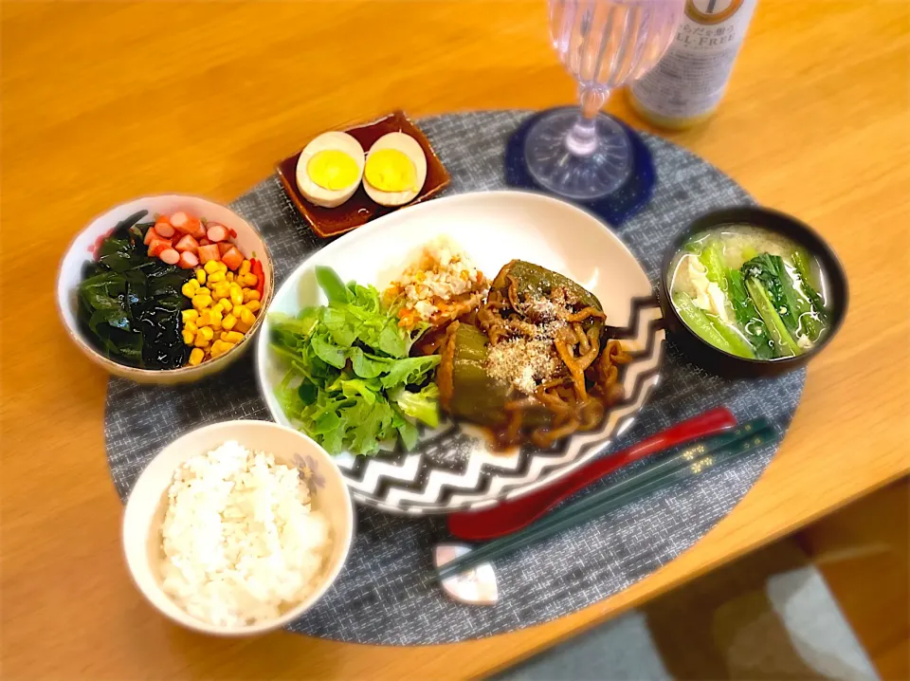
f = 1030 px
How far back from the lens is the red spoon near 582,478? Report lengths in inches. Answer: Roughly 22.5 in.
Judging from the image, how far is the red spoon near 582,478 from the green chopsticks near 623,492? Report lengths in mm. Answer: Roughly 24 mm.
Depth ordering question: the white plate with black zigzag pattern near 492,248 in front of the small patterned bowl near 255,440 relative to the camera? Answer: No.
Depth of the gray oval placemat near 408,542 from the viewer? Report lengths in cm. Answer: Roughly 56.8 cm.
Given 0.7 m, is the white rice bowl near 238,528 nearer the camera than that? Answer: Yes.
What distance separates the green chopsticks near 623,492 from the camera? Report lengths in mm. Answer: Roughly 573 mm.
